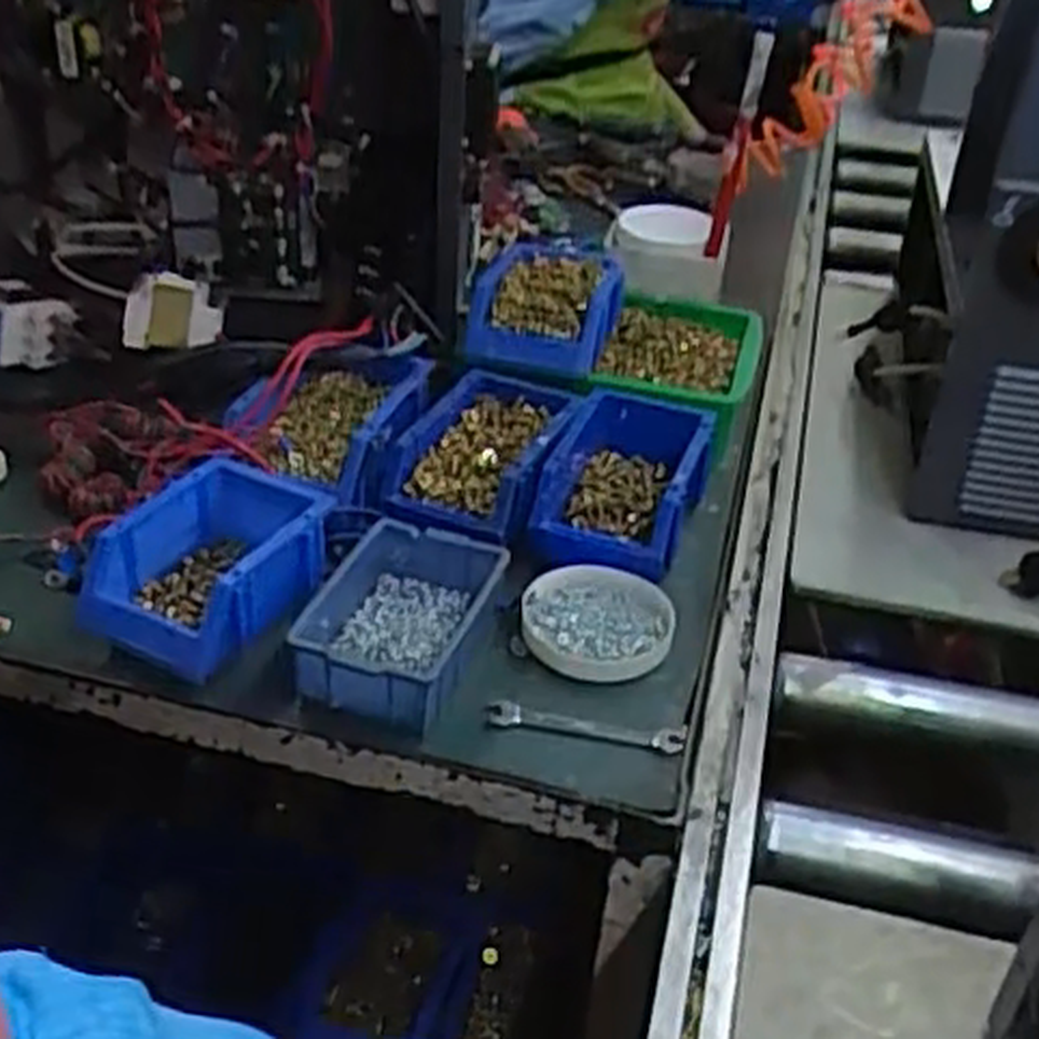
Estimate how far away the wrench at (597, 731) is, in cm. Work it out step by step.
Edge pixels: (484, 711), (686, 743)
Actual span parallel to the image plane ≈ 12.9 cm
Apparent span = √((686 − 484)² + (743 − 711)²) = 205 px
Focal length ≈ 1220 px
Distance from the camera = focal length × actual span / apparent span = 1220 × 12.9 / 205 = 76.8 cm
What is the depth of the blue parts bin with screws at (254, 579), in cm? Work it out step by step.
Edge pixels: (111, 644), (304, 486)
Actual span parallel to the image plane ≈ 17.1 cm
Apparent span = √((304 − 111)² + (644 − 486)²) = 249 px
Distance from the camera = focal length × actual span / apparent span = 1220 × 17.1 / 249 = 83.8 cm
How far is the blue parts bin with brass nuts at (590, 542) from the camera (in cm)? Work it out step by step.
Edge pixels: (638, 397), (603, 566)
Actual span parallel to the image plane ≈ 13.4 cm
Apparent span = √((638 − 603)² + (566 − 397)²) = 173 px
Distance from the camera = focal length × actual span / apparent span = 1220 × 13.4 / 173 = 94.5 cm
